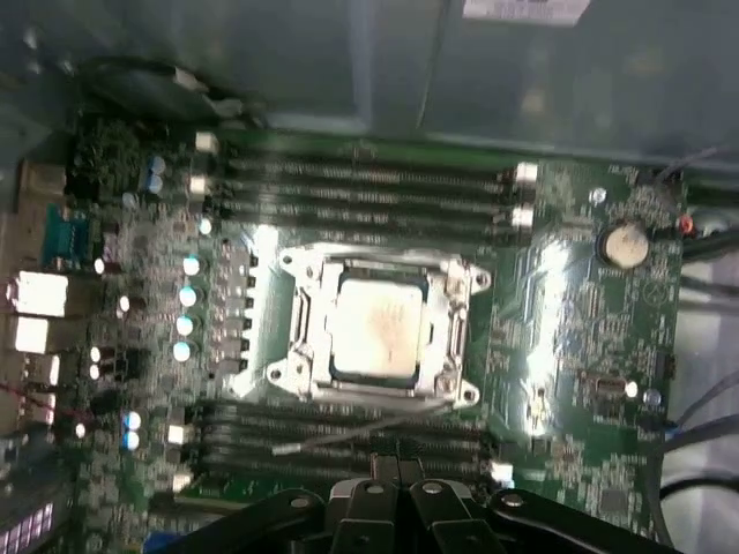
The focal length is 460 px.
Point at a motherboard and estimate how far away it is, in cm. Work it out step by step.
Pixel: (325, 302)
Endpoints: (88, 334), (671, 373)
Apparent size = √((671 − 88)² + (373 − 334)²) = 584 px
True size ≈ 28.8 cm
Distance from the camera = focal length × true size ÷ apparent size = 460 × 28.8 ÷ 584 = 22.7 cm
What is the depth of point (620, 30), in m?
0.122
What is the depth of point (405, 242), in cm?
22.4
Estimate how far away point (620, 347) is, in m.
0.223
